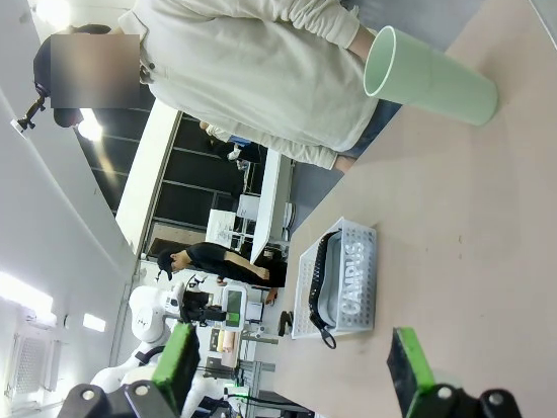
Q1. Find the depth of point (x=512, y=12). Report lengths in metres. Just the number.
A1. 0.325

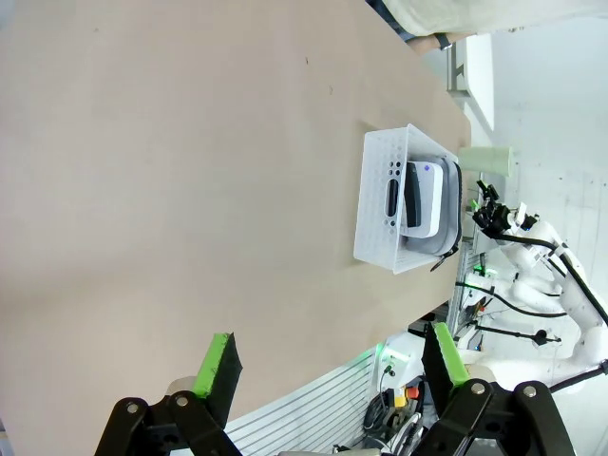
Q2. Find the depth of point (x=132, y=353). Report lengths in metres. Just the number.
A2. 0.260

